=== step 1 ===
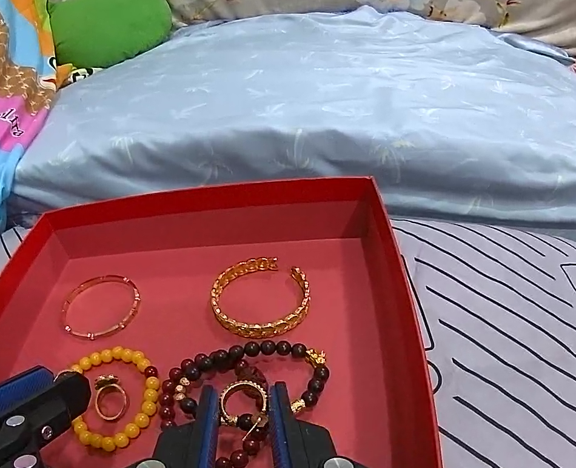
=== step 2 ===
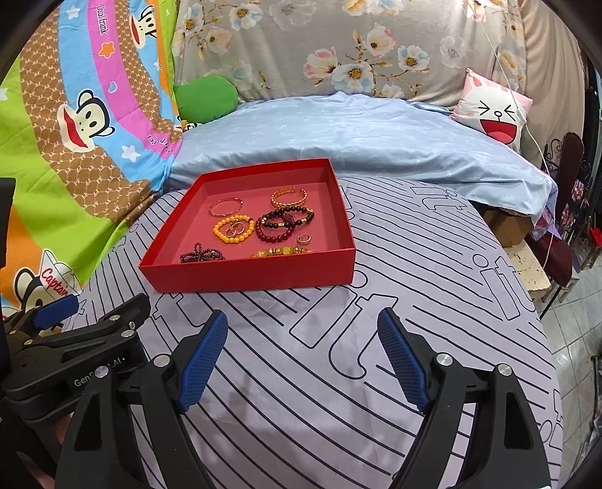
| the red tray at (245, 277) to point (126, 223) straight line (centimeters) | 38.3 |
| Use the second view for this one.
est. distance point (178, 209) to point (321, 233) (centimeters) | 21.8 |
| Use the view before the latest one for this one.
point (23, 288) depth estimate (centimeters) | 21.1 |
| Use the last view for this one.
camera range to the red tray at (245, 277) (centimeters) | 22.9 |
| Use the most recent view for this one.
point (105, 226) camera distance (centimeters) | 34.6 |
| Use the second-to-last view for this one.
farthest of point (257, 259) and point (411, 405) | point (257, 259) |
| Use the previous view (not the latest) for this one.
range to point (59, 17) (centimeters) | 72.6 |
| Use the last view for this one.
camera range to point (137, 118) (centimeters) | 50.6 |
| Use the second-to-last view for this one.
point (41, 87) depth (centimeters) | 56.2 |
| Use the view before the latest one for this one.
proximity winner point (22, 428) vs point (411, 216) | point (22, 428) |
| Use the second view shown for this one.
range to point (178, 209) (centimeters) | 31.5 |
